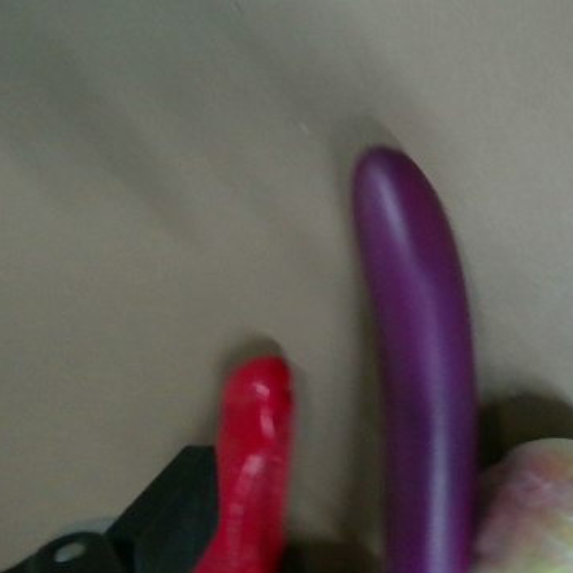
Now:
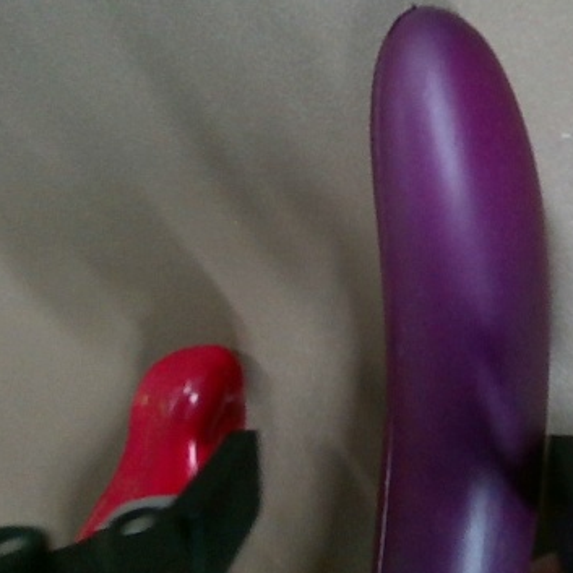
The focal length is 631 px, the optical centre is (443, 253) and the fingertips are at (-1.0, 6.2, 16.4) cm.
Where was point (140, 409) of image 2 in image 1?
[229, 400]
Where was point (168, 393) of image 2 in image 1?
[246, 388]
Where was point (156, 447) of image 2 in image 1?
[242, 422]
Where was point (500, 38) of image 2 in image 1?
[423, 153]
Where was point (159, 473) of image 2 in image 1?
[247, 436]
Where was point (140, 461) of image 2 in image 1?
[233, 432]
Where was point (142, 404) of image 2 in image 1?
[230, 397]
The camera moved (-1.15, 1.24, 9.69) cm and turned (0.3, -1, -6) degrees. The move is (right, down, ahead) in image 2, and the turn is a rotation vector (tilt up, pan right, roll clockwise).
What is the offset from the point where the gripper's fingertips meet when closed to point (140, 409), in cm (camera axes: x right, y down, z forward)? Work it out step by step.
Match in image 1: (229, 400)
Lens distortion: small
With the camera's turn undone = (229, 400) rotated by (-0.3, 1, 6) degrees = (227, 380)
Shift in x = 227 − 140 = 87 px
Pixels from centre = 227 − 443 = -216 px
Depth = (focal length × move right − pixels from centre × move ahead) ÷ shift = (631 × (-1.15) − (-216) × 9.69) ÷ 87 = (-725.65 − (-2093.04)) ÷ 87 = 1367.39 ÷ 87 = 15.7 cm
Right of the camera = (x − centre x) × depth ÷ focal length = (140 − 443) × 15.7 ÷ 631 = -7.5 cm
Down from the camera = (y − centre y) × depth ÷ focal length = (409 − 253) × 15.7 ÷ 631 = 3.9 cm
Offset = (right, down, depth) − fingertips = (-7.5, 3.9, 15.7) − (-1.0, 6.2, 16.4) = (-6.5, -2.3, -0.7) cm
Between the fingers? no
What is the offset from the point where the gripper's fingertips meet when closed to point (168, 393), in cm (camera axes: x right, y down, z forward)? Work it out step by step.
Match in image 1: (246, 388)
Lens distortion: small
With the camera's turn undone = (246, 388) rotated by (-0.3, 1, 6) degrees = (245, 370)
Shift in x = 245 − 168 = 77 px
Pixels from centre = 245 − 443 = -198 px
Depth = (focal length × move right − pixels from centre × move ahead) ÷ shift = (631 × (-1.15) − (-198) × 9.69) ÷ 77 = (-725.65 − (-1918.62)) ÷ 77 = 1192.97 ÷ 77 = 15.5 cm
Right of the camera = (x − centre x) × depth ÷ focal length = (168 − 443) × 15.5 ÷ 631 = -6.8 cm
Down from the camera = (y − centre y) × depth ÷ focal length = (393 − 253) × 15.5 ÷ 631 = 3.4 cm
Offset = (right, down, depth) − fingertips = (-6.8, 3.4, 15.5) − (-1.0, 6.2, 16.4) = (-5.8, -2.8, -0.9) cm
Between the fingers? no
